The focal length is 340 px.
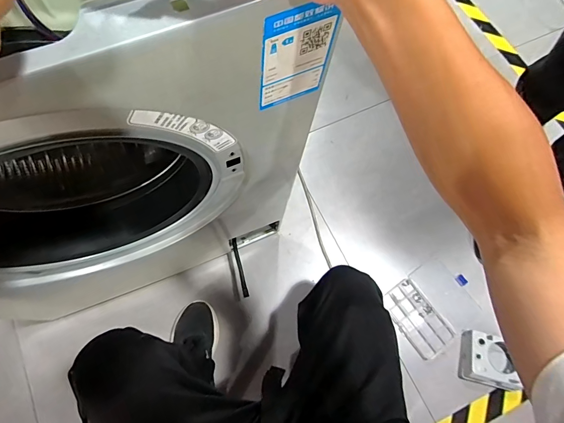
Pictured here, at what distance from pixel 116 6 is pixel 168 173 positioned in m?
0.40

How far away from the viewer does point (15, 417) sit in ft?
2.27

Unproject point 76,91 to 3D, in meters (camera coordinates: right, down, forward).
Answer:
(-0.136, -0.079, 0.218)

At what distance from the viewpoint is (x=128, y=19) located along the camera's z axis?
0.21 m

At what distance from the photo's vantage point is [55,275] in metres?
0.52

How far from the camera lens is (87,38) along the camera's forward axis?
0.657ft

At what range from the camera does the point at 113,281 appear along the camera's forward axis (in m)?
0.81

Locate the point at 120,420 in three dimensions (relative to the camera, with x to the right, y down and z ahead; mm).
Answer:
(-186, 240, 382)

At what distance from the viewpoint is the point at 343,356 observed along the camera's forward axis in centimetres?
54.4

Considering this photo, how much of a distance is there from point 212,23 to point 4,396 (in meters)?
0.89

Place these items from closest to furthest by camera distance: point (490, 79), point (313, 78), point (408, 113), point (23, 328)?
point (490, 79), point (408, 113), point (313, 78), point (23, 328)

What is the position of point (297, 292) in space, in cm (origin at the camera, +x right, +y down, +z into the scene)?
(3.4, 19.7, 84.0)

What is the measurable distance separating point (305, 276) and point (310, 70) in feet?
1.99

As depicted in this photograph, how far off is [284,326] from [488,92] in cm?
69.7

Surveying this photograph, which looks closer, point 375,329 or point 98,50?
point 98,50

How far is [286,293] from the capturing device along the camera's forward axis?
840mm

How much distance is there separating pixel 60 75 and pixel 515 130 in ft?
0.94

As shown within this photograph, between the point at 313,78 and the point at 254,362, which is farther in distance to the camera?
the point at 254,362

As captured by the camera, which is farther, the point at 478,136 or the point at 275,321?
the point at 275,321

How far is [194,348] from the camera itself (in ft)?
2.31

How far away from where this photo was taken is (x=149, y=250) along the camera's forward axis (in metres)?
0.58

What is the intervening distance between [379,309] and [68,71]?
573 millimetres

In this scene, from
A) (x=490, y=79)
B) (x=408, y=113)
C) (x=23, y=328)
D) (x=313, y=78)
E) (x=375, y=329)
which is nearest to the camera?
(x=490, y=79)
